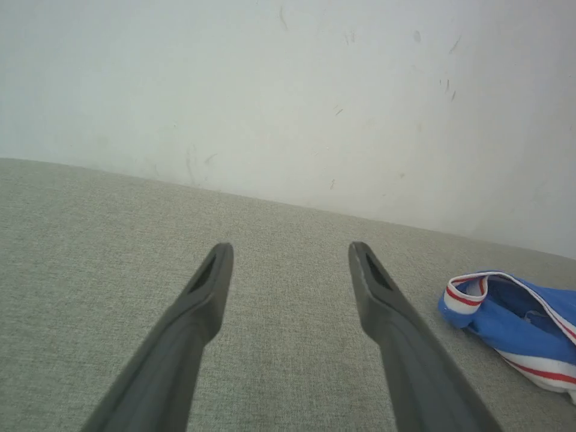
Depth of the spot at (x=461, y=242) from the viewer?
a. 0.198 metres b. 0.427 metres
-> b.
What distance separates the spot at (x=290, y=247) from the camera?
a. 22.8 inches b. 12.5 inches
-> b.
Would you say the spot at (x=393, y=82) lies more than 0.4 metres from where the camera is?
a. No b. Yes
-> b.
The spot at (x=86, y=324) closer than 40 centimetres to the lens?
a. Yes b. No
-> a.
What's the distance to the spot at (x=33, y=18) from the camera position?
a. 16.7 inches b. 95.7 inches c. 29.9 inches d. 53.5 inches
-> a.
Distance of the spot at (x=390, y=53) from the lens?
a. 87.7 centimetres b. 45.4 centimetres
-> b.
